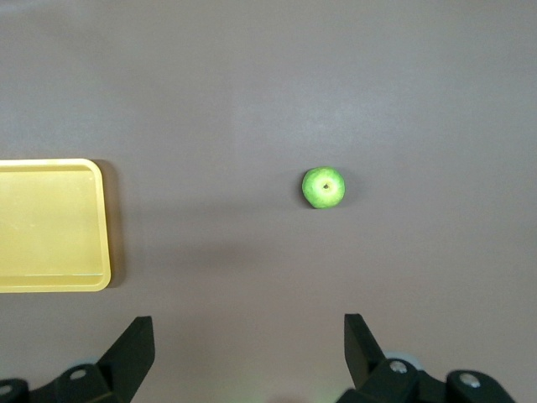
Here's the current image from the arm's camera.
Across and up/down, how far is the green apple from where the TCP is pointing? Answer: right by 10.8 cm / up by 4.5 cm
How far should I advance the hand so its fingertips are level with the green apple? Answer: 41.5 cm
